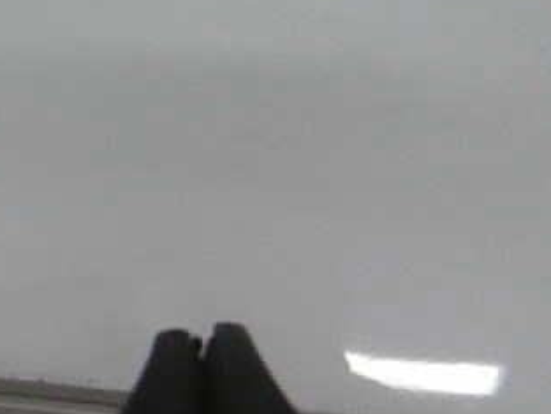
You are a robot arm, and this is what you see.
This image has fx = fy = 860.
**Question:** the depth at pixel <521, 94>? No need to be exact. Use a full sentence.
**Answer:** In camera coordinates, pixel <521, 94> has a depth of 20 cm.

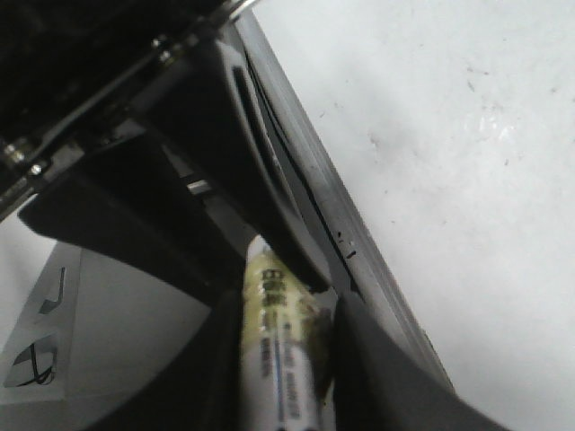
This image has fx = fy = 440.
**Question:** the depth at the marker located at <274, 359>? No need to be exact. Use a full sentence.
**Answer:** In camera coordinates, the marker located at <274, 359> has a depth of 8 cm.

